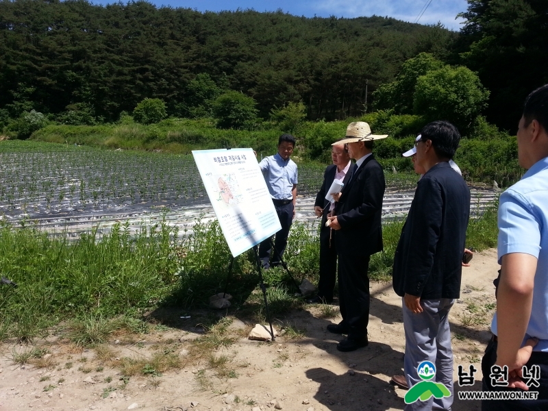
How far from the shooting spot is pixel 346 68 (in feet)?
144

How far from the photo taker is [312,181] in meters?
12.8

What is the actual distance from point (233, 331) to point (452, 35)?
137 feet

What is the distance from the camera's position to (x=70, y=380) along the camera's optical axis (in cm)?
279

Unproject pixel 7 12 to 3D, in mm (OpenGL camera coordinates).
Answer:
(-38676, 28024, -59406)

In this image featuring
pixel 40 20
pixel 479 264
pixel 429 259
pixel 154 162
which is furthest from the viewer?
pixel 40 20

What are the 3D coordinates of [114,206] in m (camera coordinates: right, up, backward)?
(-3.71, -0.02, -9.53)

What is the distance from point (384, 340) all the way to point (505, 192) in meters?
2.47

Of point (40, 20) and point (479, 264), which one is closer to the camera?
point (479, 264)

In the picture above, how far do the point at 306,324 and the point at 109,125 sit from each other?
43645 mm

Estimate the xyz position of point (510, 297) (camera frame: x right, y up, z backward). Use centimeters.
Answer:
(69, -27, -119)

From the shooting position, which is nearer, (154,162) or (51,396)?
(51,396)

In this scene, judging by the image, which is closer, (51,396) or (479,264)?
(51,396)

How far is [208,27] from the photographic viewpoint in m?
74.8

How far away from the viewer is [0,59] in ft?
163

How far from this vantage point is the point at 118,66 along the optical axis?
54094 mm

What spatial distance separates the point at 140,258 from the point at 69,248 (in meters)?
0.79

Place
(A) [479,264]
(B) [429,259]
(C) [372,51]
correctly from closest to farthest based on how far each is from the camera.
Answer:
1. (B) [429,259]
2. (A) [479,264]
3. (C) [372,51]

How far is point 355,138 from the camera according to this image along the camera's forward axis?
3215 mm

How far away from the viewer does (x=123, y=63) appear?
55188mm

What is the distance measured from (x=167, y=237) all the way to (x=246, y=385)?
235 centimetres

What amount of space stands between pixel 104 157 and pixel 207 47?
166 ft

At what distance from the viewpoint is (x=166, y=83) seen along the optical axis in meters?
56.0
